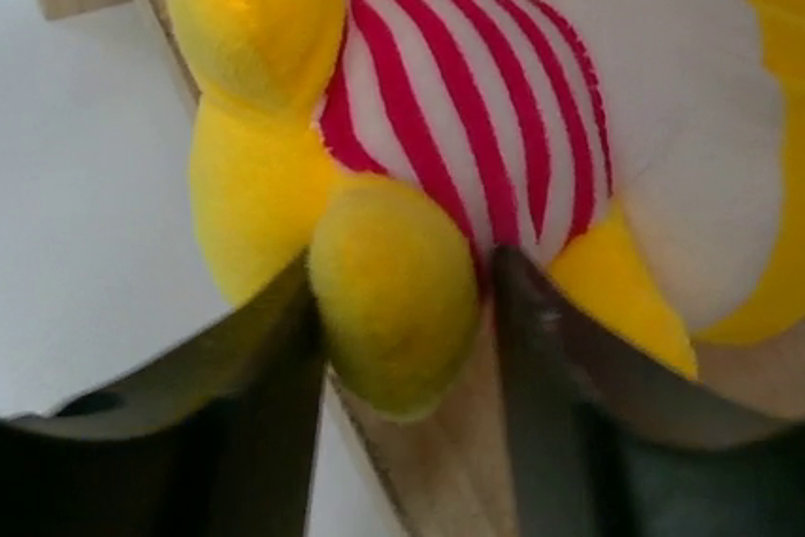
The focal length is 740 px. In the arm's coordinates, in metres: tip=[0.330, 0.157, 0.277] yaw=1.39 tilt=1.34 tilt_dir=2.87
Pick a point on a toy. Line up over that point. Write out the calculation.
Toy: pixel (647, 108)
Going straight down, the gripper lands at: (413, 261)
Error right in the picture ~ 0.043 m
Error up in the picture ~ 0.032 m
Picture right, in the arm's axes = (cos(yaw), sin(yaw)) = (cos(1.39), sin(1.39)) = (0.180, 0.984)
Picture up, in the arm's axes = (-sin(yaw), cos(yaw)) = (-0.984, 0.180)
Move = error right * picture right + error up * picture up = 0.043 * (0.180, 0.984) + 0.032 * (-0.984, 0.180) = (-0.024, 0.048) m
Target = tip + move = (0.330, 0.157) + (-0.024, 0.048) = (0.306, 0.205) m
Length of the move = sqrt((-0.024)**2 + 0.048**2) = 0.054 m
Lined up before the move (within 0.02 m)? 0.054 >= 0.02, so no
